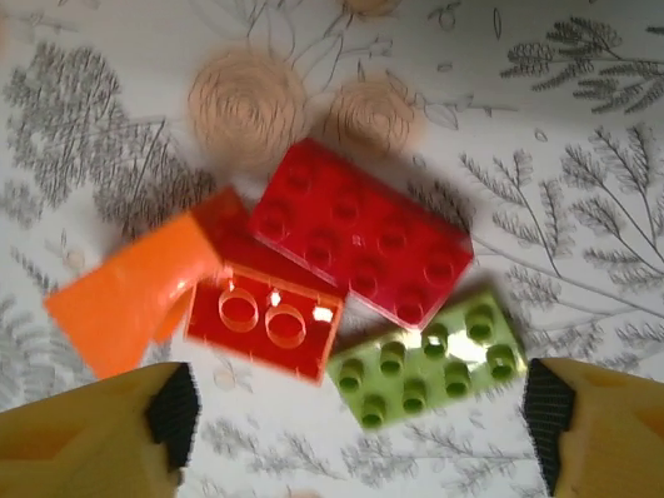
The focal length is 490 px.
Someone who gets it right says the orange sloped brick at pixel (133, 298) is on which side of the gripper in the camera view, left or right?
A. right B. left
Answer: B. left
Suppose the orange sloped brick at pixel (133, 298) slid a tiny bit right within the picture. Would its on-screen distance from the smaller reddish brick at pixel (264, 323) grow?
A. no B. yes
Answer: A. no
